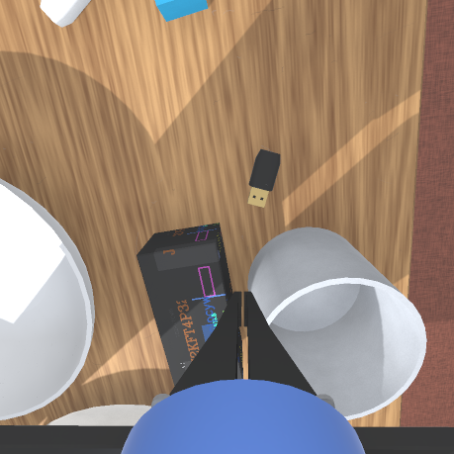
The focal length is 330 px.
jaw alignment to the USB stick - right by 14mm, then up by 42mm
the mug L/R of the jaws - right
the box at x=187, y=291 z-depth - 200mm
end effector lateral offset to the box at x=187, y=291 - left by 34mm
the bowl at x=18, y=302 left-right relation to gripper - left
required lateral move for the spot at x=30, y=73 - left
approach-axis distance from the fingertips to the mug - 83mm
